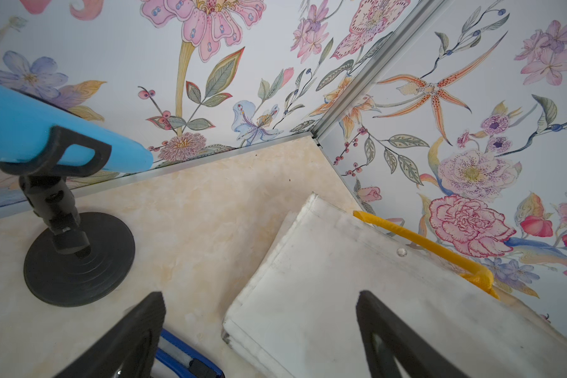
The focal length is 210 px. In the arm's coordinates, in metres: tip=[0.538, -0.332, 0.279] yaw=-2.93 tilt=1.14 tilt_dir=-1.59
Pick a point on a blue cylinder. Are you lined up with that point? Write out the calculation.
Blue cylinder: pixel (27, 130)
Where the gripper would land if lowered straight down: (177, 333)
Error right in the picture ≈ -0.120 m
Error up in the picture ≈ 0.067 m
Picture right, in the arm's axes = (cos(yaw), sin(yaw)) = (cos(-2.93), sin(-2.93)) = (-0.978, -0.210)
Picture up, in the arm's axes = (-sin(yaw), cos(yaw)) = (0.210, -0.978)
Move = error right * picture right + error up * picture up = -0.120 * (-0.978, -0.210) + 0.067 * (0.210, -0.978) = (0.131, -0.040) m
Goal = tip + move = (0.538, -0.332) + (0.131, -0.040) = (0.669, -0.372) m
Length of the move = sqrt(0.131^2 + (-0.040)^2) = 0.137 m
Lined up (within 0.02 m)? 0.137 >= 0.02, so no
